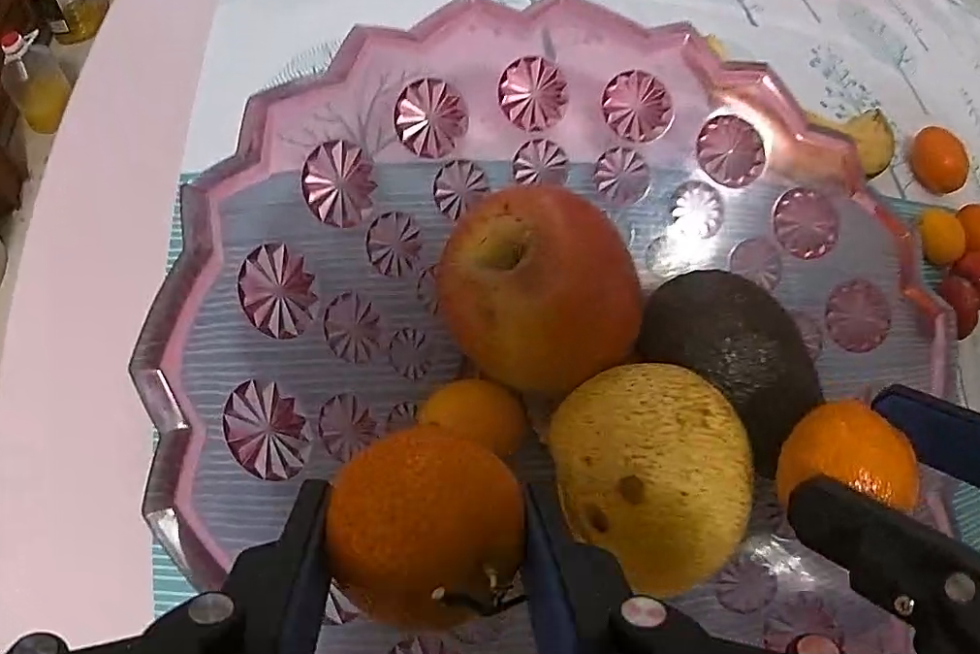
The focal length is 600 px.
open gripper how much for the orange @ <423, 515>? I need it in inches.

It measures about 1.4in.

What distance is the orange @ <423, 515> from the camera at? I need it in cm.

About 9.7cm.

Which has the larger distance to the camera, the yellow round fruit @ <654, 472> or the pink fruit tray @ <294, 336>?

The pink fruit tray lies farther out.

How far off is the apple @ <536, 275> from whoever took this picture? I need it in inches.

Somewhere near 6.6in.

